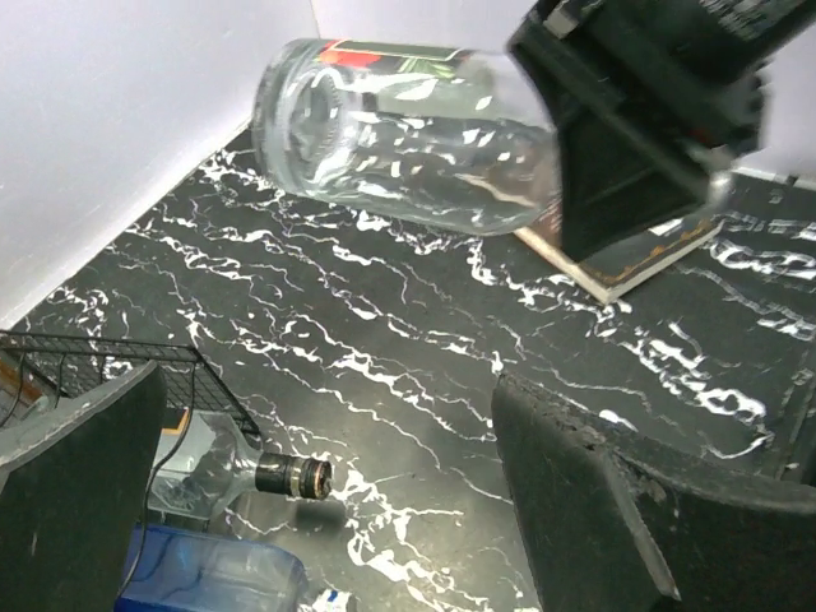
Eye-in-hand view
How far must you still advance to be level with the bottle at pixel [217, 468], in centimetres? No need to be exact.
Around 9 centimetres.
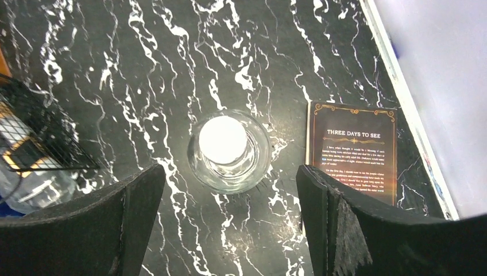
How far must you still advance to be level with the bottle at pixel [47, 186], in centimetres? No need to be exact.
Around 8 centimetres.
